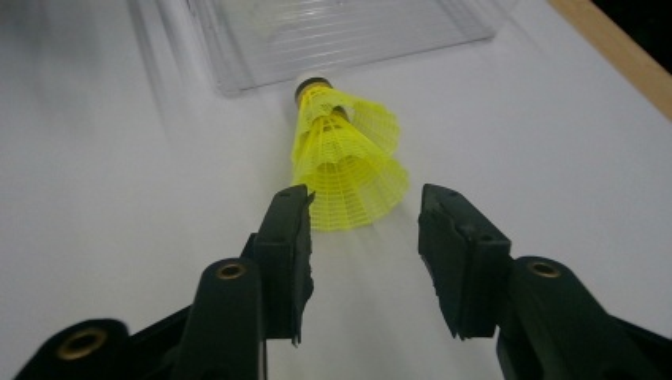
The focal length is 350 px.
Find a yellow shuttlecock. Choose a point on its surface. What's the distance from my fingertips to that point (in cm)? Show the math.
Where the fingertips would meet: at (362, 210), depth ≈ 11.2 cm
Yellow shuttlecock: at (346, 167), depth ≈ 21.6 cm
Forward = object depth - fingertip depth = 21.6 - 11.2 = 10.4 cm
Right of the fingertips ≈ -0.2 cm
Down from the fingertips ≈ -2.1 cm
Straight-line distance = sqrt(forward^2 + right^2 + down^2) = sqrt(10.4^2 + (-0.2)^2 + (-2.1)^2) = 10.6 cm
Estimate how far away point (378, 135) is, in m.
0.203
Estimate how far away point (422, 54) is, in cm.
28.9
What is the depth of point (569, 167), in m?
0.258
